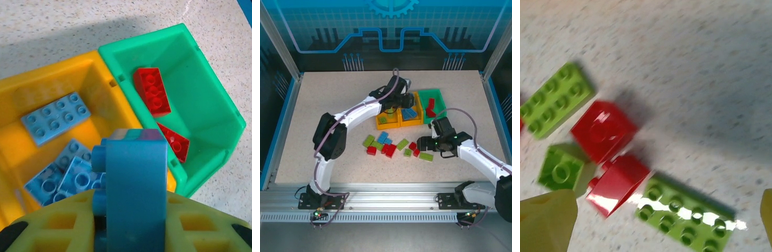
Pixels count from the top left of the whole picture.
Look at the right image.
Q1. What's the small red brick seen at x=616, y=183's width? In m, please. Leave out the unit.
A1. 0.022

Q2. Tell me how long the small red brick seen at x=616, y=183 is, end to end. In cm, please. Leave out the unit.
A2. 4.2

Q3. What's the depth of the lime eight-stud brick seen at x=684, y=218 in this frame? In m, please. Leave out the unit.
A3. 0.150

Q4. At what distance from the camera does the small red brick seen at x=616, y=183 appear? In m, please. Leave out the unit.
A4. 0.141

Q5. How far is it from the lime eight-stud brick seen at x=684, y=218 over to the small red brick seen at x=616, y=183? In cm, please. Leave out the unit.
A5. 5.2

